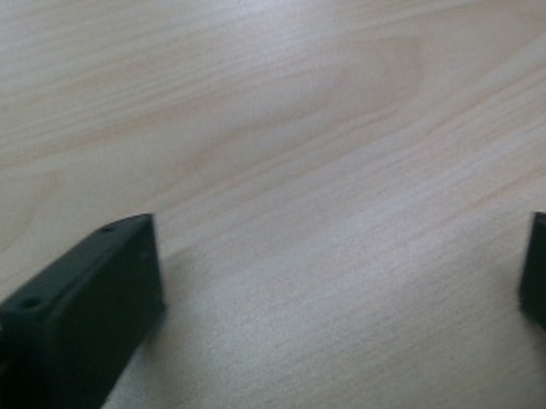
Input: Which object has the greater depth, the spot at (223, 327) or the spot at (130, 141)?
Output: The spot at (130, 141)
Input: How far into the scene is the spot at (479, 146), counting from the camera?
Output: 4.8 in
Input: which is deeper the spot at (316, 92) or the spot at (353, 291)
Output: The spot at (316, 92)
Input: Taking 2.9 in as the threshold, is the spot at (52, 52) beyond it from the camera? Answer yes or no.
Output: Yes
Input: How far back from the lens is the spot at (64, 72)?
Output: 5.9 in
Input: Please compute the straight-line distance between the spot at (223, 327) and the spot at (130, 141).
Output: 2.7 in
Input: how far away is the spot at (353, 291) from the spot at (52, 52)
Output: 5.6 in
